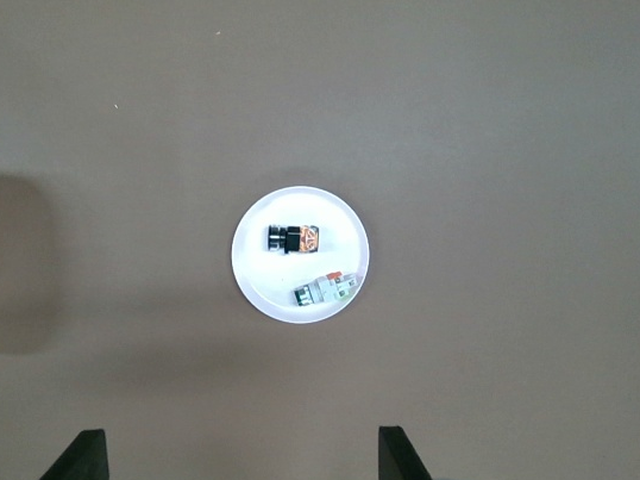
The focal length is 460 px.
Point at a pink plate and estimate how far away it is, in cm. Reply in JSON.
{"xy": [258, 279], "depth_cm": 63.9}
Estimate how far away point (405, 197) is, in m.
0.62
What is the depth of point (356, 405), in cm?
66.1
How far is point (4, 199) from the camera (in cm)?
64.3
